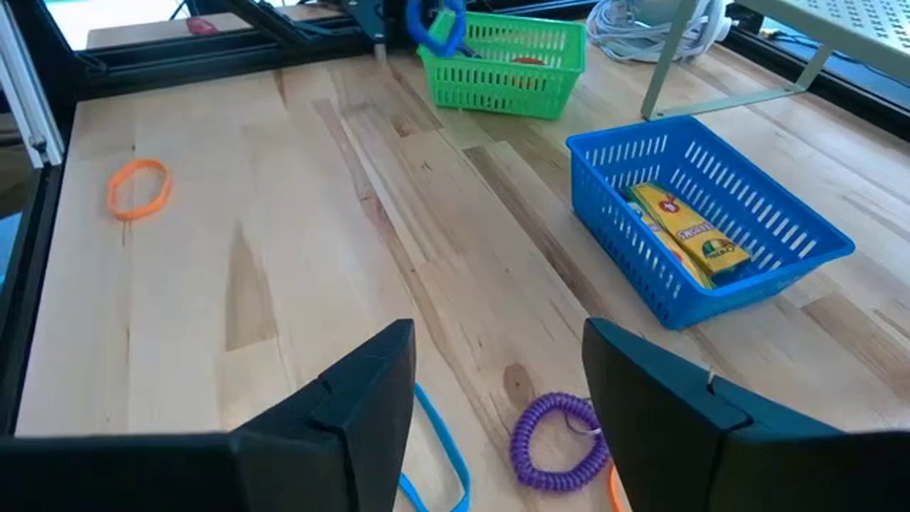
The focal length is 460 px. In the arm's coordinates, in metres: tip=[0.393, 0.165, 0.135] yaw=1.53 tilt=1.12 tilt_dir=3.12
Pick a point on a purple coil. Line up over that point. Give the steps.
Purple coil: at (548, 481)
Where the gripper would land: (498, 509)
Offset right in the image ≈ 0.025 m
Offset up in the image ≈ 0.010 m
Image right, in the arm's axes = (cos(yaw), sin(yaw)) = (cos(1.53), sin(1.53)) = (0.041, 0.999)
Image up, in the arm's axes = (-sin(yaw), cos(yaw)) = (-0.999, 0.041)
Move = offset right × image right + offset up × image up = 0.025 × (0.041, 0.999) + 0.010 × (-0.999, 0.041) = (-0.009, 0.025) m
New position = tip + move = (0.393, 0.165) + (-0.009, 0.025) = (0.384, 0.190) m
Length of the move = √((-0.009)² + 0.025²) = 0.027 m
Lined up to begin with (within 0.02 m)? 0.027 ≥ 0.02, so no
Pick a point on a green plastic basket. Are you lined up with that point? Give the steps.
Green plastic basket: at (494, 84)
Where the gripper would land: (498, 509)
Offset right in the image ≈ 0.012 m
Offset up in the image ≈ 0.351 m
Image right, in the arm's axes = (cos(yaw), sin(yaw)) = (cos(1.53), sin(1.53)) = (0.041, 0.999)
Image up, in the arm's axes = (-sin(yaw), cos(yaw)) = (-0.999, 0.041)
Move = offset right × image right + offset up × image up = 0.012 × (0.041, 0.999) + 0.351 × (-0.999, 0.041) = (-0.350, 0.026) m
New position = tip + move = (0.393, 0.165) + (-0.350, 0.026) = (0.043, 0.191) m
Length of the move = √((-0.350)² + 0.026²) = 0.351 m
Lined up (within 0.02 m)? 0.351 ≥ 0.02, so no
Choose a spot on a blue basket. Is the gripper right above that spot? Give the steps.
Blue basket: at (668, 151)
Where the gripper would land: (498, 509)
Offset right in the image ≈ 0.147 m
Offset up in the image ≈ 0.249 m
Image right, in the arm's axes = (cos(yaw), sin(yaw)) = (cos(1.53), sin(1.53)) = (0.041, 0.999)
Image up, in the arm's axes = (-sin(yaw), cos(yaw)) = (-0.999, 0.041)
Move = offset right × image right + offset up × image up = 0.147 × (0.041, 0.999) + 0.249 × (-0.999, 0.041) = (-0.243, 0.157) m
New position = tip + move = (0.393, 0.165) + (-0.243, 0.157) = (0.150, 0.322) m
Length of the move = √((-0.243)² + 0.157²) = 0.289 m
Lined up (within 0.02 m)? 0.289 ≥ 0.02, so no
